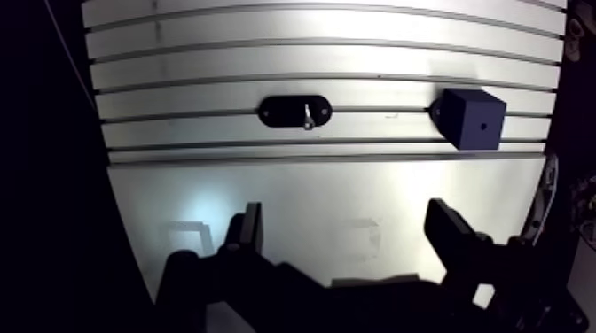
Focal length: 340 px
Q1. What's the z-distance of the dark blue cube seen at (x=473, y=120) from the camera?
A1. 42.0 cm

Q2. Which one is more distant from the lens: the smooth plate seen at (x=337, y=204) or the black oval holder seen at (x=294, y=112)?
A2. The smooth plate

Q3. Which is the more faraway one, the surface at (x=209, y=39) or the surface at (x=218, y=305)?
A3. The surface at (x=218, y=305)

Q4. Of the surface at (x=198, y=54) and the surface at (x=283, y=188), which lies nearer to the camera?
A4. The surface at (x=198, y=54)

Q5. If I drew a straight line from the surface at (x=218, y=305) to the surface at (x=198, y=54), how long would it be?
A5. 49.2 cm

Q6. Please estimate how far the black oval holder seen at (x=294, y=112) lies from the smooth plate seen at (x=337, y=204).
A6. 17.4 cm

